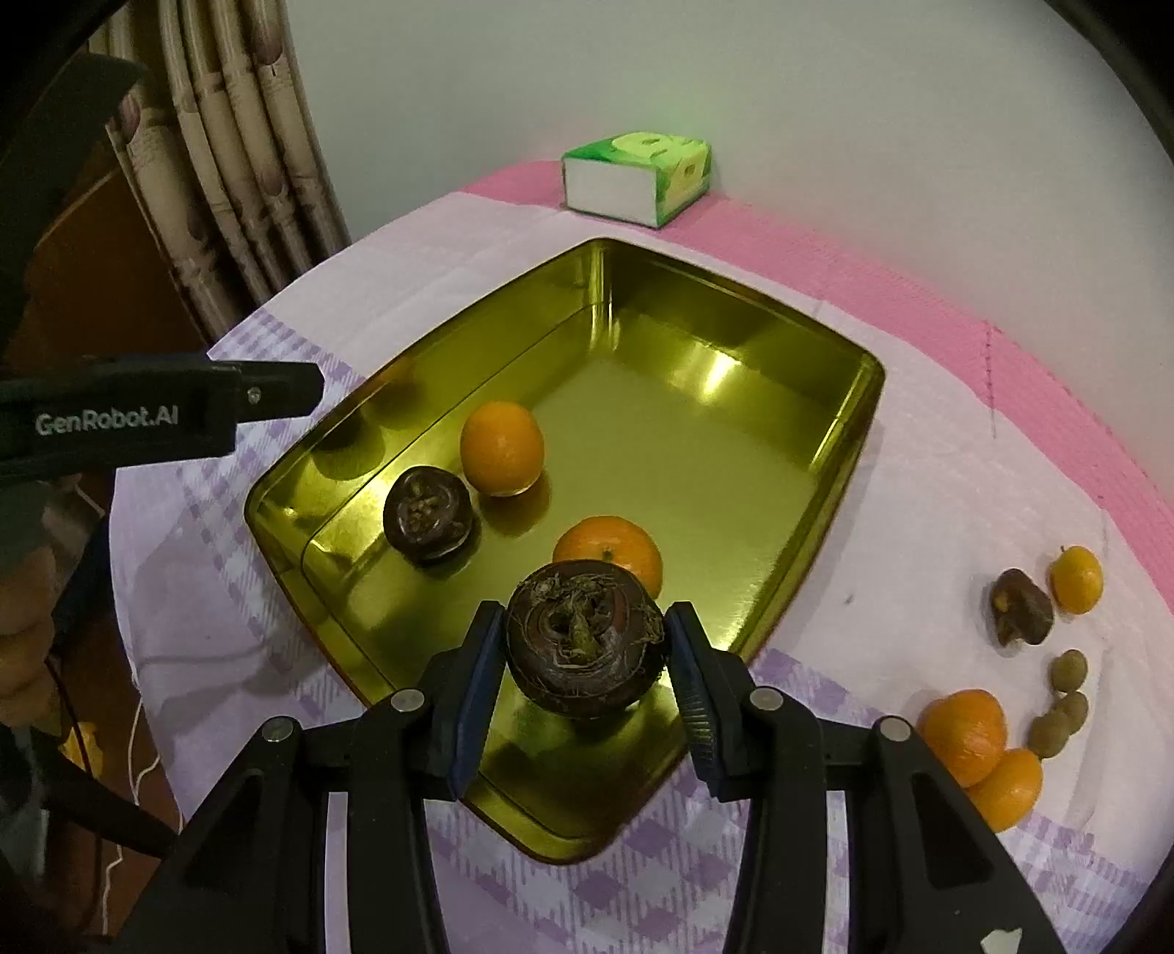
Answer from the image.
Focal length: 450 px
Q: Using the orange near column 503, row 448 as the baseline, is the dark brown fruit near column 585, row 630 farther from the camera or closer to it?
A: closer
Q: Based on the photo, is the orange near column 503, row 448 narrow enough to grip with fingers that open to 20 millimetres? Yes or no?
A: no
Q: Is the dark brown fruit near column 585, row 630 less broad than 73 millimetres? Yes or no?
A: yes
Q: On screen, must the orange near column 503, row 448 move down or up to reach the dark brown fruit near column 585, row 630?
A: down
